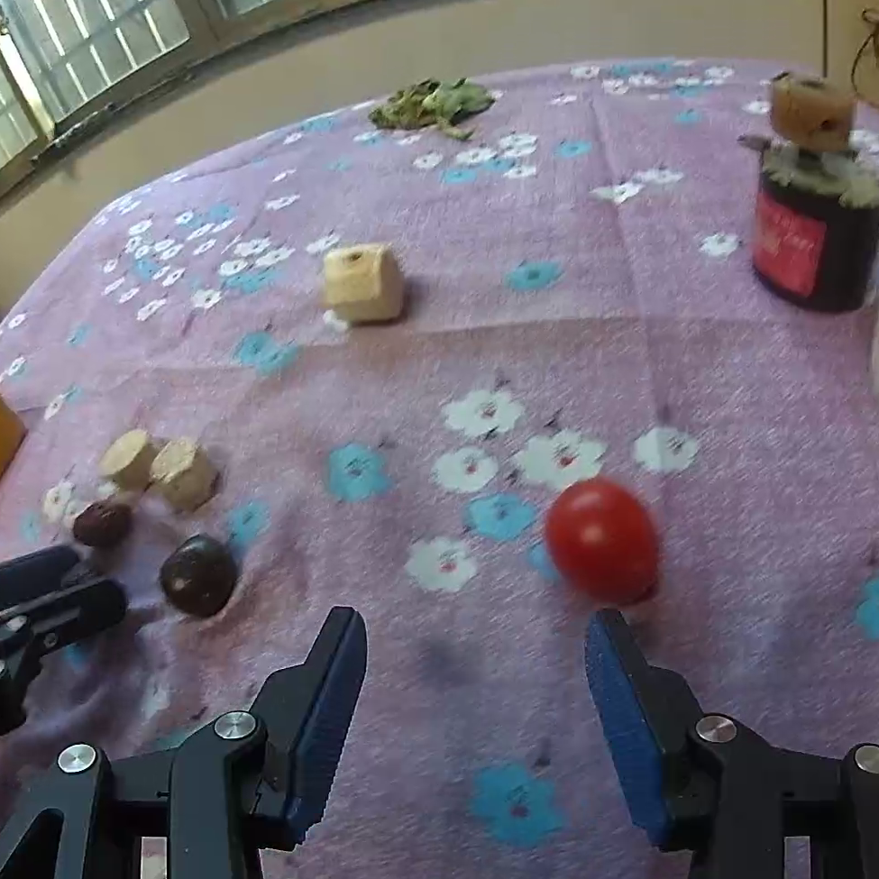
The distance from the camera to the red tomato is 13 centimeters.
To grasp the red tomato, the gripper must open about 3 centimeters.
